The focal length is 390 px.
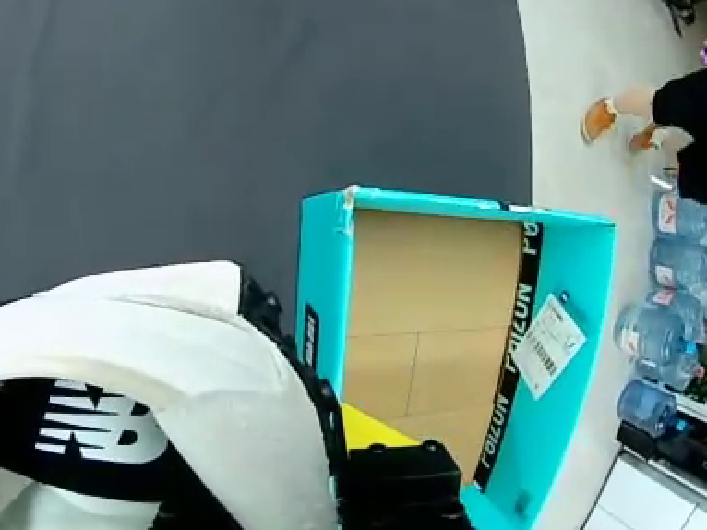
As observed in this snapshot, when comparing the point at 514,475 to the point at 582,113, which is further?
the point at 582,113

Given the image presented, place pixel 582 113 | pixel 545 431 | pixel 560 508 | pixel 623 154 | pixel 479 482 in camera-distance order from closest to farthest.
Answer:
pixel 545 431 → pixel 479 482 → pixel 582 113 → pixel 623 154 → pixel 560 508

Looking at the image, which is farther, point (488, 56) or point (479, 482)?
point (479, 482)

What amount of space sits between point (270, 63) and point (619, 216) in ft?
6.446

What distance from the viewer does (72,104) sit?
294 mm

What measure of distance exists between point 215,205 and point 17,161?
0.761 ft

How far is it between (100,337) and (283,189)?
327mm

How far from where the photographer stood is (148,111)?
32.3 cm

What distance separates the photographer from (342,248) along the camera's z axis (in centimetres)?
24.9

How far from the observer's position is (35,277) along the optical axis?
30.5cm

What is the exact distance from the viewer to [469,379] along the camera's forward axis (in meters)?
0.481

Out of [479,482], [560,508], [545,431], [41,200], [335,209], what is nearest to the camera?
[335,209]

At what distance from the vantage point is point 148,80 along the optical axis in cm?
31.7

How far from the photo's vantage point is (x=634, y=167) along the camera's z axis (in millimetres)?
1669

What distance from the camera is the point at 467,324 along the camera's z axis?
1.520 ft

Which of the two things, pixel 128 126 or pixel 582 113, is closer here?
pixel 128 126

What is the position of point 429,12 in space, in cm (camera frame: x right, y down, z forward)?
(10.1, -30.9, 39.9)

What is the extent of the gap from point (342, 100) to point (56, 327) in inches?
14.75

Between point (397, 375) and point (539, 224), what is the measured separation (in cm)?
25.0

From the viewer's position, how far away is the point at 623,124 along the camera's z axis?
160.6 centimetres

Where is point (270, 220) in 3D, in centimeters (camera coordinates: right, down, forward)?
(-8.2, -4.4, 37.7)

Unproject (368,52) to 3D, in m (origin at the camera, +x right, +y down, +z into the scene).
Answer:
(0.021, -0.233, 0.383)

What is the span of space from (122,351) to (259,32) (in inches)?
15.23
